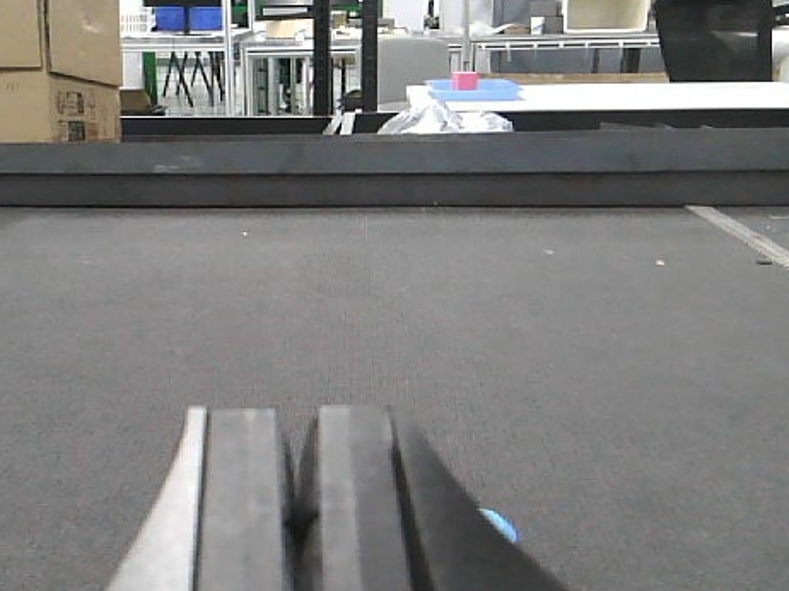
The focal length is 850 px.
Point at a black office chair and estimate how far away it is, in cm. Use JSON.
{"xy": [713, 12], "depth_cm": 260.9}
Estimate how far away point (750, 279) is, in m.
0.712
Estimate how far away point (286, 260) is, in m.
0.785
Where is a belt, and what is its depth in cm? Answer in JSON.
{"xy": [4, 320], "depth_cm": 66.4}
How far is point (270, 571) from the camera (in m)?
0.084
